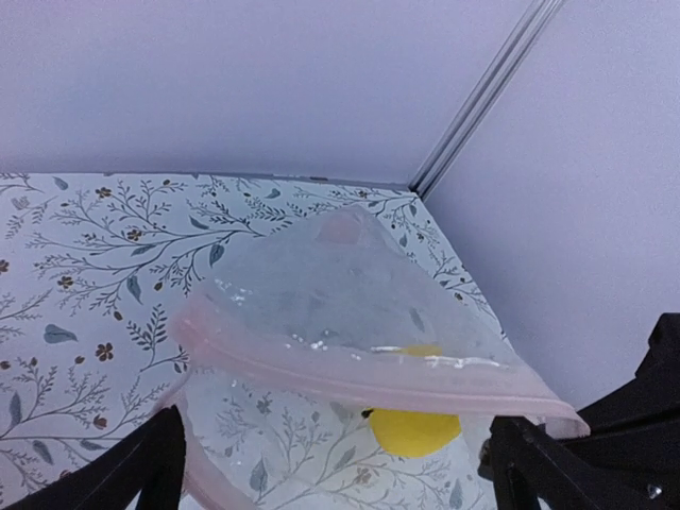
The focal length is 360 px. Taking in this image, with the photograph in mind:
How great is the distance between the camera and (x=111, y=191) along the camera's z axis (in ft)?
1.171

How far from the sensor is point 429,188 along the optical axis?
2.186 feet

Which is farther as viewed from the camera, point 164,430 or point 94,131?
point 94,131

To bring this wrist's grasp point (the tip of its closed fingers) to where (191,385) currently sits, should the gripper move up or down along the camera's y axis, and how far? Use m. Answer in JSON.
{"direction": "down", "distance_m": 0.059}

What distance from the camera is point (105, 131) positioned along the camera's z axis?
0.350 meters

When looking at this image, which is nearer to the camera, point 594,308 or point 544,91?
point 594,308

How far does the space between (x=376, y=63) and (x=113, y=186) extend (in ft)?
1.197

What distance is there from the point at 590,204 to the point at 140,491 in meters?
0.551

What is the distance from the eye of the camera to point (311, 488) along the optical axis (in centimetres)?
25.1

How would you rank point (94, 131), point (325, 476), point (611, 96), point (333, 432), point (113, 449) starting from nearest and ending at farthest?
point (113, 449) → point (325, 476) → point (333, 432) → point (94, 131) → point (611, 96)

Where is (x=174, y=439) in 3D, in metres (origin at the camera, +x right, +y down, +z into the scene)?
(-0.046, 0.054, 0.087)

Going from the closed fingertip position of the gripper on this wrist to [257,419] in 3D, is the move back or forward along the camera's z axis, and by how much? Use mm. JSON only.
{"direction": "forward", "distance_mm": 179}

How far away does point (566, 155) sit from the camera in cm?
44.4

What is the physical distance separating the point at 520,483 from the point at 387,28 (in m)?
0.470

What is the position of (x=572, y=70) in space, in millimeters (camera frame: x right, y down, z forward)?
(350, -267, 415)

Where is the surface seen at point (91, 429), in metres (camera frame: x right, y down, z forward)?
(-0.184, 0.135, 0.206)

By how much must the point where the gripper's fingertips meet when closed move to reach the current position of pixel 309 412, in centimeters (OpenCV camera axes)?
(-2.4, 9.1, 20.2)

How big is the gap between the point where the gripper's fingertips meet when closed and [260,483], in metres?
0.202

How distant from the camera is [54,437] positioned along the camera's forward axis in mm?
187

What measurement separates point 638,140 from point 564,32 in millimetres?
205

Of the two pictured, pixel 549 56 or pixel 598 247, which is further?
pixel 549 56

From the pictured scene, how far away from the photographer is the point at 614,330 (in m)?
0.390

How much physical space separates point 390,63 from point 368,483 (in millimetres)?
489

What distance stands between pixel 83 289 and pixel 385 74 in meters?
0.444

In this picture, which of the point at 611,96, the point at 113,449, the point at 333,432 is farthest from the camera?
the point at 611,96

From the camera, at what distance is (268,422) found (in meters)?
0.275

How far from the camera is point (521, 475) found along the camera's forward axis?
0.077m
